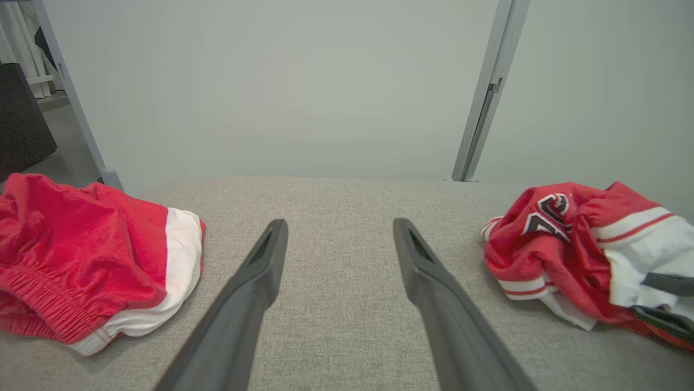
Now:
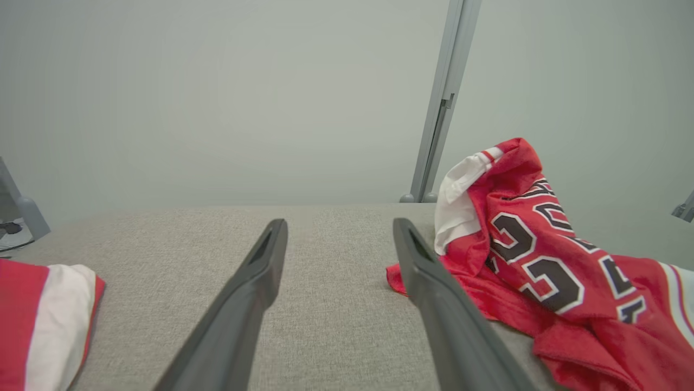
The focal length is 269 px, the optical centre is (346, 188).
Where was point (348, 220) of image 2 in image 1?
[397, 191]
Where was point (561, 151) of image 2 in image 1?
[613, 140]
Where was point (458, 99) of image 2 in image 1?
[506, 84]
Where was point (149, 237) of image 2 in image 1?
[231, 194]
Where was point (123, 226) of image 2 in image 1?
[208, 186]
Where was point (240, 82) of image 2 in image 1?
[297, 67]
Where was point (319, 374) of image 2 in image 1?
[383, 295]
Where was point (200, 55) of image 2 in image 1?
[264, 42]
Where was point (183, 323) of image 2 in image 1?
hidden
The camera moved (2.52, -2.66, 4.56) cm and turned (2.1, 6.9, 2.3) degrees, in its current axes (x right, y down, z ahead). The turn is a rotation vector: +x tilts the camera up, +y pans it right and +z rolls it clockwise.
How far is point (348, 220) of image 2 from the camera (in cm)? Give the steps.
Same point in image 1: (397, 191)
Lens distortion: small
With the camera's turn undone = (397, 191) rotated by (-2.1, -6.9, -2.3) degrees = (364, 199)
Shift in y = 199 − 220 = -21 px
Pixels from centre = 199 − 188 = 11 px
Depth = (focal length × move down − pixels from centre × move ahead) / shift = (269 × (-2.66) − 11 × 4.56) / (-21) = (-715.54 − 50.16) / (-21) = -765.7 / (-21) = 36.5 cm
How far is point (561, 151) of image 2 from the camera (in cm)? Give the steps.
Same point in image 1: (613, 140)
Lens distortion: too large to triangulate
Depth ≈ 72.2 cm
